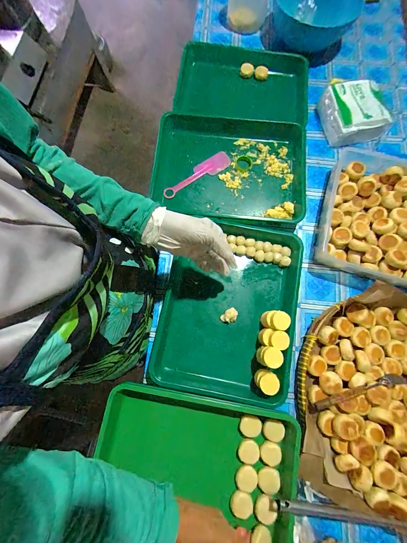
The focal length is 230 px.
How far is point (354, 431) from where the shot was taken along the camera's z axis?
43.1 centimetres

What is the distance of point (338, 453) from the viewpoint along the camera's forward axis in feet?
1.47

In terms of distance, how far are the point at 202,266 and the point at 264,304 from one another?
17.8cm

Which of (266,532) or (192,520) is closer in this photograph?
(192,520)

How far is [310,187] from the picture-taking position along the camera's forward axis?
59.4 cm

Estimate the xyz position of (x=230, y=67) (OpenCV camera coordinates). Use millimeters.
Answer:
(84, -630, 724)

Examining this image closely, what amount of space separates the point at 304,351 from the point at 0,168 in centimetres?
52.6

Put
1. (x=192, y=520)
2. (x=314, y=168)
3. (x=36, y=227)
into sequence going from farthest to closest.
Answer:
(x=314, y=168)
(x=192, y=520)
(x=36, y=227)

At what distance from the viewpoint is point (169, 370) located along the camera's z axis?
19.02 inches

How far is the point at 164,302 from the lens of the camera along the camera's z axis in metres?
0.51

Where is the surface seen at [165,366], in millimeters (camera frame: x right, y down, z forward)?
(-79, 197, 485)

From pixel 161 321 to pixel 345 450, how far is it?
0.43 metres

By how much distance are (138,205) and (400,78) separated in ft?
3.04

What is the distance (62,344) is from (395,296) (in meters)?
0.61

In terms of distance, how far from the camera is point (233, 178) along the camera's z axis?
58.1 cm

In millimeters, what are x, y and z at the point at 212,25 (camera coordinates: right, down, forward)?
(30, -816, 777)

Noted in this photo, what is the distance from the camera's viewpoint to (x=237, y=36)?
0.74 metres

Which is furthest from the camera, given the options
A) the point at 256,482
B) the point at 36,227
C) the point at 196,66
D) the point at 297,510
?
the point at 196,66

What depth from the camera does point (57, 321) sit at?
0.19m

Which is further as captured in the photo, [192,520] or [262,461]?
[262,461]

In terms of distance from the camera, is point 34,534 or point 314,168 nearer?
point 34,534

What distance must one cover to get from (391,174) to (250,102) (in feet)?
1.74

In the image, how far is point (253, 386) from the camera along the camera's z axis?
1.529ft
